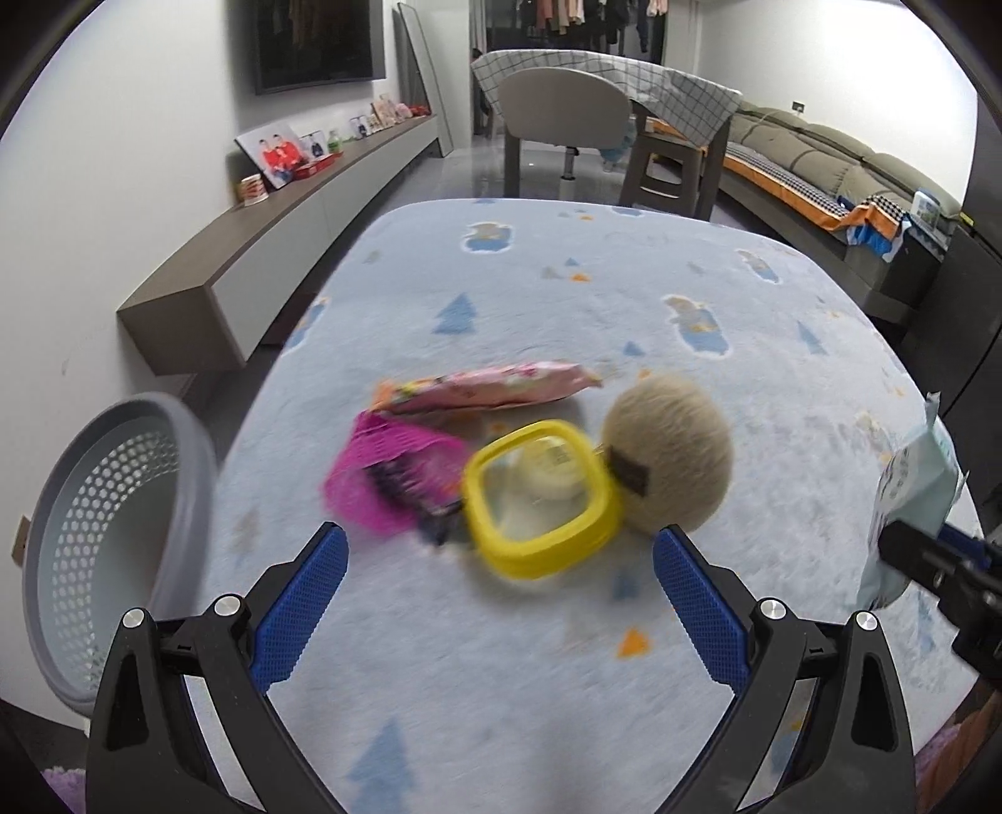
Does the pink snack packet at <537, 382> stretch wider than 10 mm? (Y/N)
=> Y.
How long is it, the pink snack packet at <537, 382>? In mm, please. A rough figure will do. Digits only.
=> 124
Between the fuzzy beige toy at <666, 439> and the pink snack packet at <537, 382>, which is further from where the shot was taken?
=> pink snack packet
